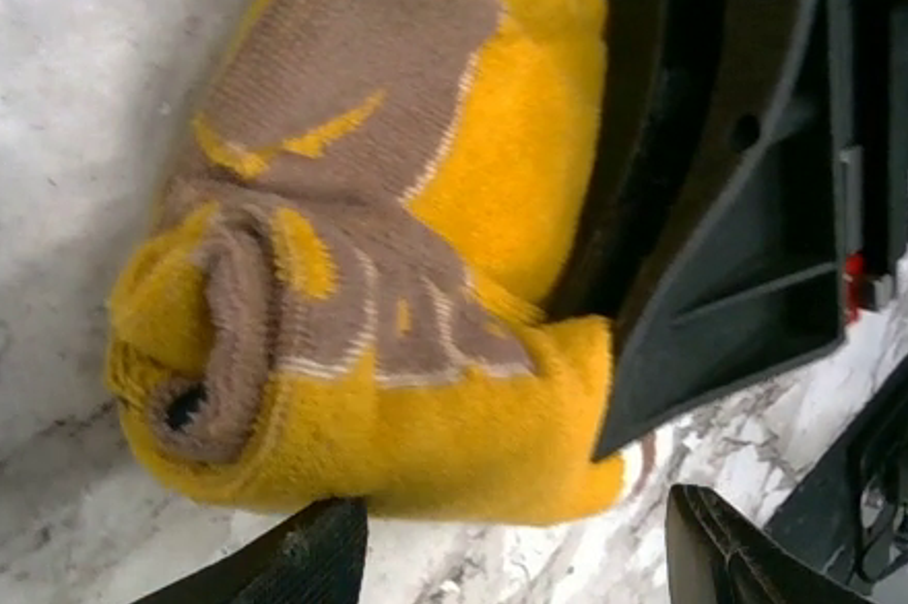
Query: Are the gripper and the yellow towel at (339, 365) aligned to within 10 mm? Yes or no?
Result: no
